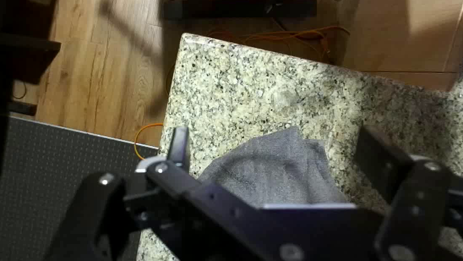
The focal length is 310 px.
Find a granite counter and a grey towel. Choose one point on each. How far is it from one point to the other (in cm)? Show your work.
Granite counter: pixel (249, 87), depth ≈ 62.2 cm
Grey towel: pixel (268, 171), depth ≈ 60.5 cm
Difference across the image ≈ 16.9 cm
Depth difference = 62.2 - 60.5 = 1.7 cm
Straight-line distance = sqrt(difference across the image^2 + depth difference^2) = sqrt(16.9^2 + 1.7^2) = 17.0 cm
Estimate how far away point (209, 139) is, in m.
0.636
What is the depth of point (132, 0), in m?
1.456
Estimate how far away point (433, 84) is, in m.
0.704
